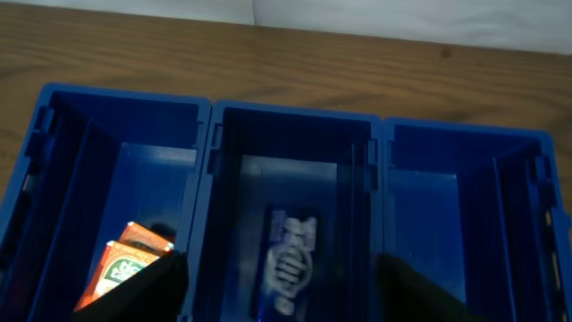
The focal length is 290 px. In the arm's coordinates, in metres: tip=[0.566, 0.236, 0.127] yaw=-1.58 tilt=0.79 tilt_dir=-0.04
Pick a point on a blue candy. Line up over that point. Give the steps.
Blue candy: at (288, 246)
Going straight down, the gripper lands at: (281, 252)
Gap right in the picture ≈ 0.005 m
Gap up in the picture ≈ 0.004 m
Picture right, in the arm's axes = (cos(yaw), sin(yaw)) = (cos(-1.58), sin(-1.58)) = (-0.009, -1.000)
Picture up, in the arm's axes = (-sin(yaw), cos(yaw)) = (1.000, -0.009)
Move = gap right × picture right + gap up × picture up = 0.005 × (-0.009, -1.000) + 0.004 × (1.000, -0.009) = (0.004, -0.005) m
Goal = tip + move = (0.566, 0.236) + (0.004, -0.005) = (0.570, 0.231) m
Distance to move = √(0.004² + (-0.005)²) = 0.006 m
Lined up to begin with (within 0.02 m)? 0.006 < 0.02, so yes
